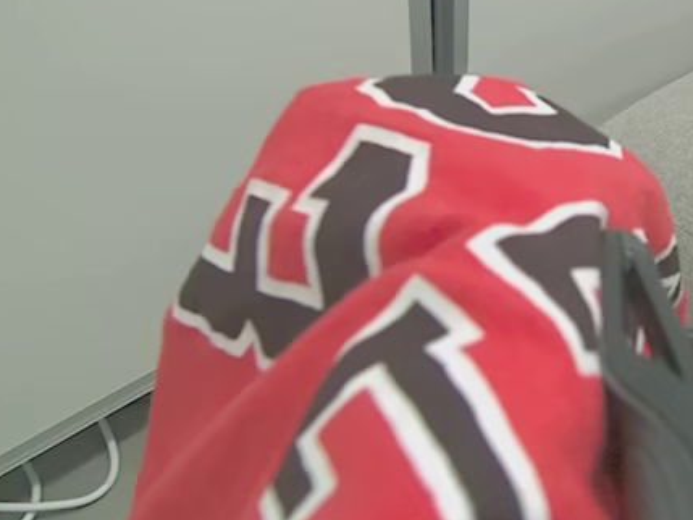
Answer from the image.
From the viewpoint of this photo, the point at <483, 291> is 0.081 m away.
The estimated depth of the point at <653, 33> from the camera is 0.946 m.
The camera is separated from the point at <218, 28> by 0.635 m.
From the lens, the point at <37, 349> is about 0.701 m away.
